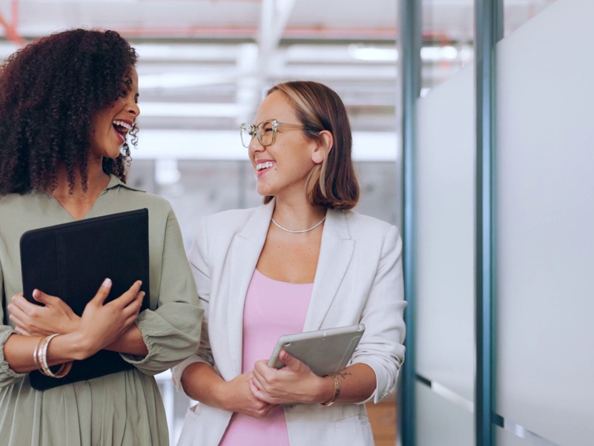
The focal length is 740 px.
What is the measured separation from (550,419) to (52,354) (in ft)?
3.83

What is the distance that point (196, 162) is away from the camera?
9936 mm

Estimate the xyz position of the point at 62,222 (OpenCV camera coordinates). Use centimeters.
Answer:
(-45, 0, 140)

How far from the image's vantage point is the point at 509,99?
2.08 metres

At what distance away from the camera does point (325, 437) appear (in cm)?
152

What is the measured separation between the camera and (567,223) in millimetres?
1694

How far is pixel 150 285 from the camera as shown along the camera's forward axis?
57.5 inches

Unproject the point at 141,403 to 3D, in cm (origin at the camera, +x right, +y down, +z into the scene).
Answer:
(-31, 36, 143)

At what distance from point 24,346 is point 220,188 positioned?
8.88 metres

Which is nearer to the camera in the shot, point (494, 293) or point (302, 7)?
point (494, 293)

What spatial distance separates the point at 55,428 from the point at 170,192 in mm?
8820

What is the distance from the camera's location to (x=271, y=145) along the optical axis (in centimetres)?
160

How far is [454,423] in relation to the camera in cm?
246

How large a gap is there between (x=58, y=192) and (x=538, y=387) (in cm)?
123

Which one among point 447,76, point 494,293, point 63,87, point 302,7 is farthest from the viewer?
point 302,7

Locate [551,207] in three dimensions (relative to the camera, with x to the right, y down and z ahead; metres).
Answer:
(0.60, -0.04, 1.79)

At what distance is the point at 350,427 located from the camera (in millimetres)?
1541

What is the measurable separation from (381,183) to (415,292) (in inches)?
294

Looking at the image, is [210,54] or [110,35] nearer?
[110,35]

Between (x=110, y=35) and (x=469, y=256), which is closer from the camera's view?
(x=110, y=35)

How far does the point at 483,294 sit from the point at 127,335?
1201mm

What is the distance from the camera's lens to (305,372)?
1382mm

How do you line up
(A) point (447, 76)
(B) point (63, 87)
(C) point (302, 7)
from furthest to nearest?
1. (C) point (302, 7)
2. (A) point (447, 76)
3. (B) point (63, 87)
